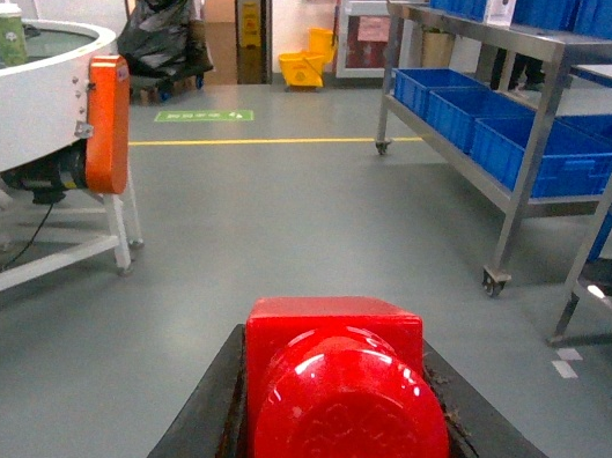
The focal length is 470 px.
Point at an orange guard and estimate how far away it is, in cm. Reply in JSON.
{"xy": [108, 125], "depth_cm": 146.1}
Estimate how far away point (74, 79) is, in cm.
138.7
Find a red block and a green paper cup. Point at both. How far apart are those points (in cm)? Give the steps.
Red block: pixel (337, 405), depth ≈ 6.3 cm
Green paper cup: pixel (6, 32), depth ≈ 130.9 cm
Difference in the image plane ≈ 98.6 cm
Depth difference = 130.9 − 6.3 = 124.6 cm
Total distance = √(difference in the image plane² + depth difference²) = √(98.6² + 124.6²) = 158.9 cm
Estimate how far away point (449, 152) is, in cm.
202.6
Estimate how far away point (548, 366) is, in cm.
146.1
